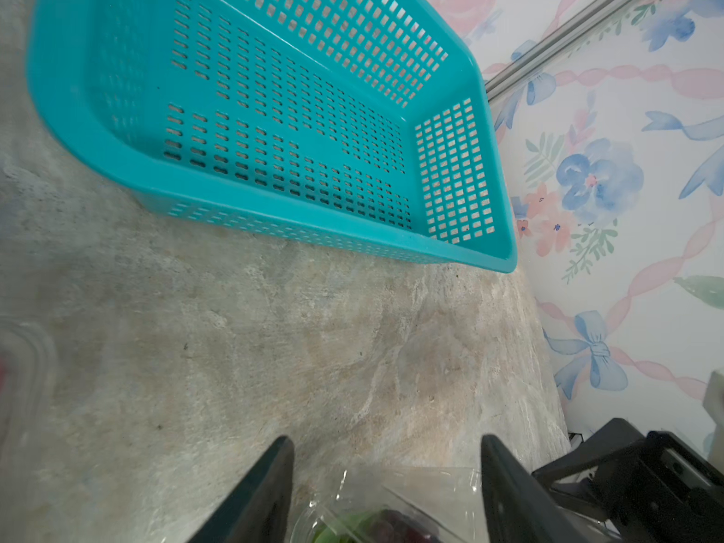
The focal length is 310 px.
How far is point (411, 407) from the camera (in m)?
0.317
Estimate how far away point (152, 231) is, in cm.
19.6
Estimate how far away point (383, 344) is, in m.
0.310
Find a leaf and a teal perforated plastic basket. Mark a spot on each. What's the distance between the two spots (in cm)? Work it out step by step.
Leaf: at (723, 293), depth ≈ 47.6 cm
Teal perforated plastic basket: at (286, 112), depth ≈ 28.7 cm
Offset across the image ≈ 63.4 cm
Depth offset = 47.6 - 28.7 = 18.9 cm
Straight-line distance = √(offset across the image² + depth offset²) = √(63.4² + 18.9²) = 66.2 cm
